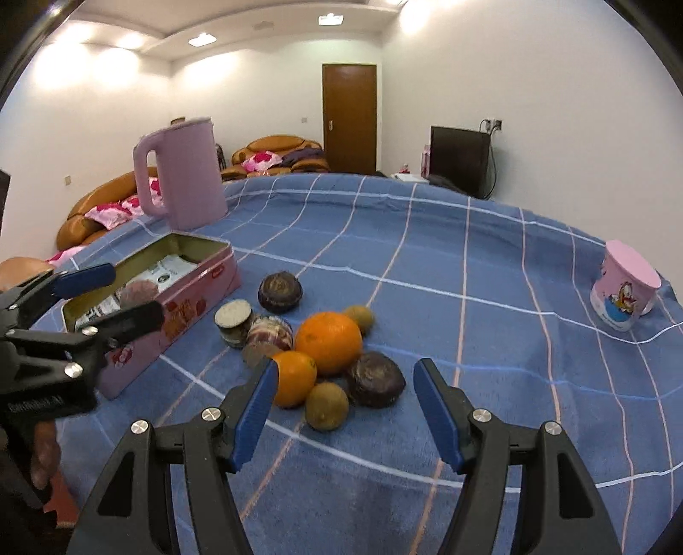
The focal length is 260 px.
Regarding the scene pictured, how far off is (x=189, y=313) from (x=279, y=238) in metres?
0.19

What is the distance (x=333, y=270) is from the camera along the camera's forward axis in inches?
11.51

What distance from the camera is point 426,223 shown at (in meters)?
0.36

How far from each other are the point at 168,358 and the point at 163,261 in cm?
19.3

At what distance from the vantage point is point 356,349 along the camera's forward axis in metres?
0.17

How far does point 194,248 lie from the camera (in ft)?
0.99

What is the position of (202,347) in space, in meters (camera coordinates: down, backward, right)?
(0.046, -0.198, -0.122)

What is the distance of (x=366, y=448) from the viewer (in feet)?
0.44

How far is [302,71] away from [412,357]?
14.953 ft

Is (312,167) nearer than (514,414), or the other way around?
(514,414)

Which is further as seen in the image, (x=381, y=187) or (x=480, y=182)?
(x=480, y=182)

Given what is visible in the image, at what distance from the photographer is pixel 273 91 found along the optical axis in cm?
310.0

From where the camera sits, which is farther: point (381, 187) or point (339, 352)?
point (381, 187)

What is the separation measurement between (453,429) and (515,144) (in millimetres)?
1631

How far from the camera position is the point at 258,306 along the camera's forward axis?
24.4 centimetres

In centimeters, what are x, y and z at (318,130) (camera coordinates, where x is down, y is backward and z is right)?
(-262.0, -360.9, -42.2)

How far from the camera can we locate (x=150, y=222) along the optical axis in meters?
0.45

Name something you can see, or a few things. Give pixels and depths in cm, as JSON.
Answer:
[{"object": "bench", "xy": [490, 320], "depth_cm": 21.9}]
